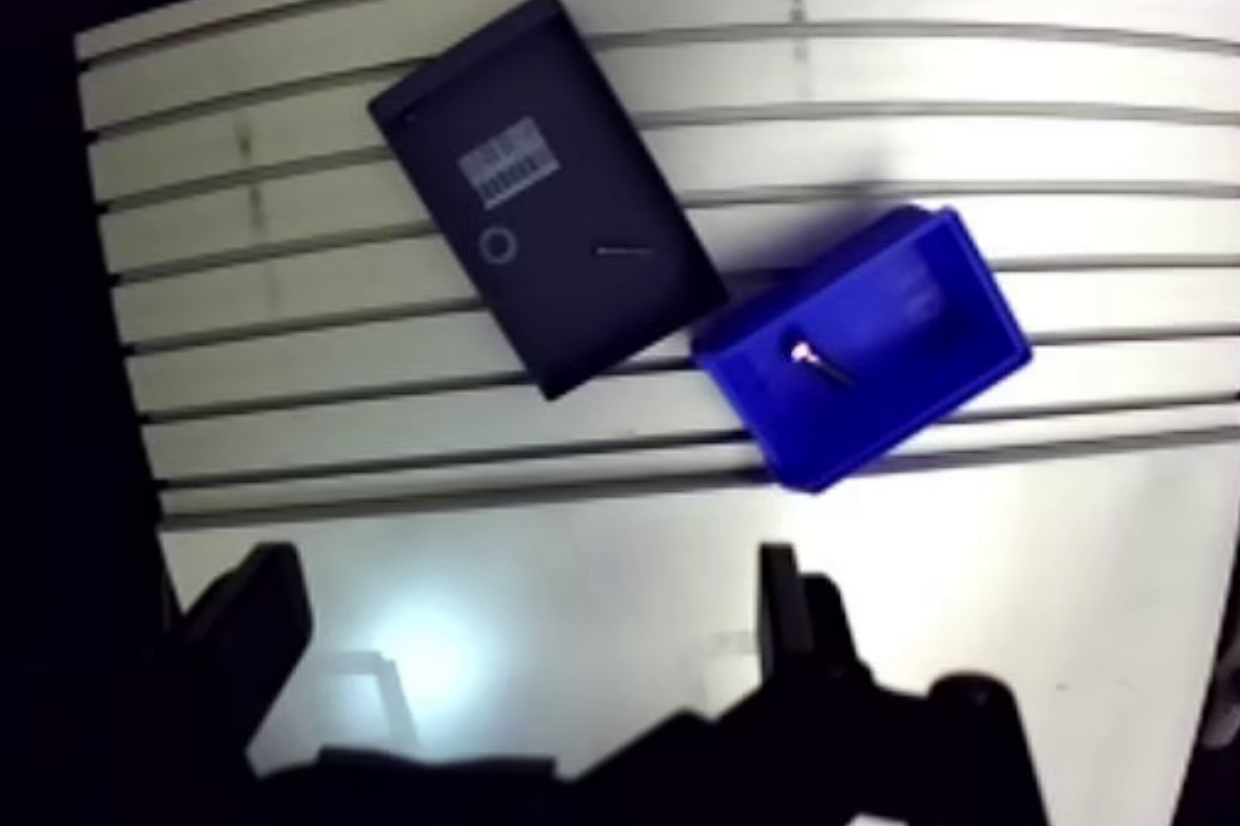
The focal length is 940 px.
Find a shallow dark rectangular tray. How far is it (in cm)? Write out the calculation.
Pixel: (535, 177)
Edges: (455, 252), (641, 142)
Span in the image = sqrt((641 - 455)^2 + (252 - 142)^2) = 216 px
Physical span ≈ 12.7 cm
Distance = focal length * physical span / span in the image = 940 * 12.7 / 216 = 55.3 cm
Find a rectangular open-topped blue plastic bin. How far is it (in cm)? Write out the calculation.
Pixel: (878, 339)
Edges: (745, 420), (986, 270)
Span in the image = sqrt((986 - 745)^2 + (420 - 270)^2) = 284 px
Physical span ≈ 16.8 cm
Distance = focal length * physical span / span in the image = 940 * 16.8 / 284 = 55.6 cm
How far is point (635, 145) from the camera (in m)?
0.53
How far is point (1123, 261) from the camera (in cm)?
57.1
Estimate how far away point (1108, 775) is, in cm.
70.0
